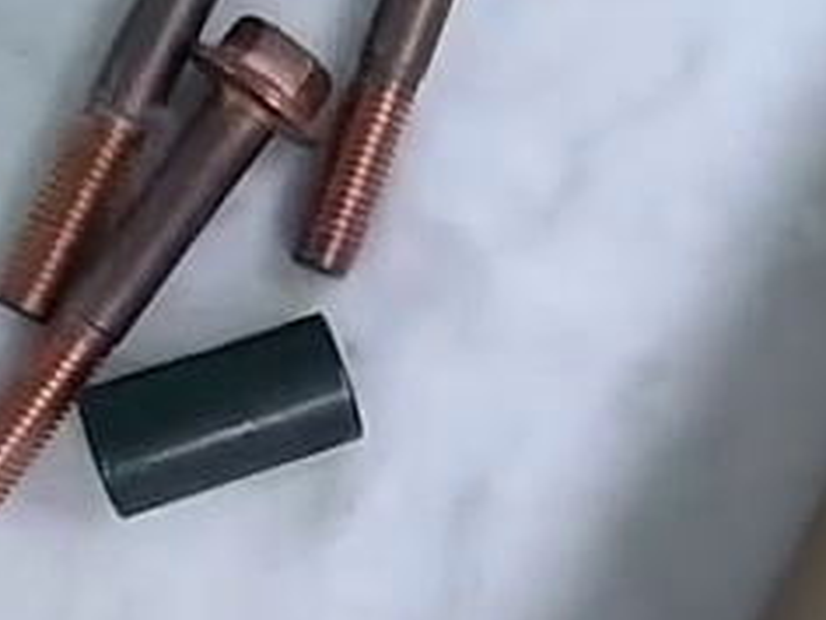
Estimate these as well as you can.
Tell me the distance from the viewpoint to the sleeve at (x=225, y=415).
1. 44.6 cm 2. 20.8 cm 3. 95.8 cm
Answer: 2
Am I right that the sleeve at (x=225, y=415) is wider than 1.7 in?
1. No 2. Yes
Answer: 1
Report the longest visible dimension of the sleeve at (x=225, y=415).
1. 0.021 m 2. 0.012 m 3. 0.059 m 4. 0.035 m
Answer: 4
